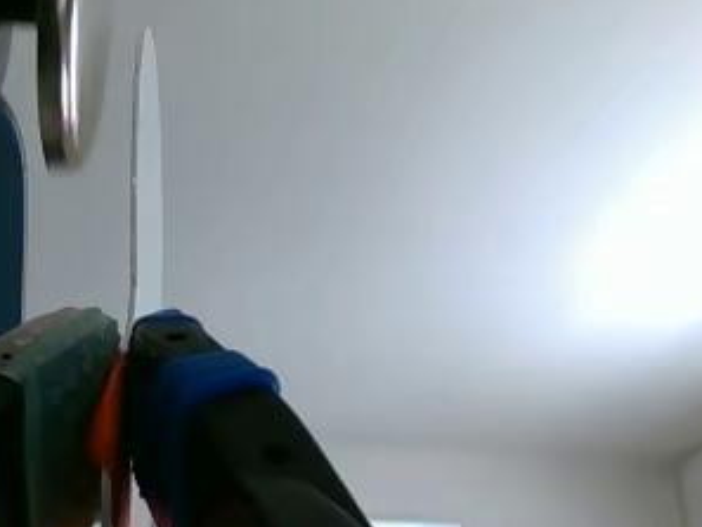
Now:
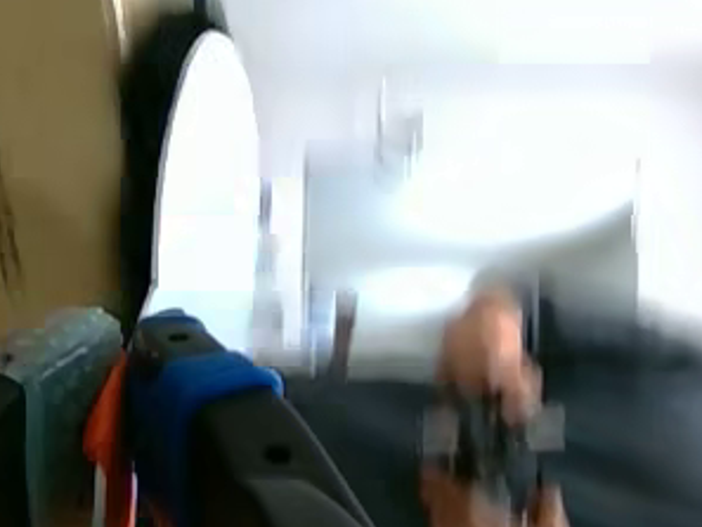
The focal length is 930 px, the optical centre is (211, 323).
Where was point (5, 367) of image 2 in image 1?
on the gripper
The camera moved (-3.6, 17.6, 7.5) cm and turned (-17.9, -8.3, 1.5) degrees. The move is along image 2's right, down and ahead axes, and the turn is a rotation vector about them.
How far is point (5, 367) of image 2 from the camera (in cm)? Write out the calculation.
In image 1: it moves with the camera, so can't triangulate
Estimated depth ≈ 9.4 cm
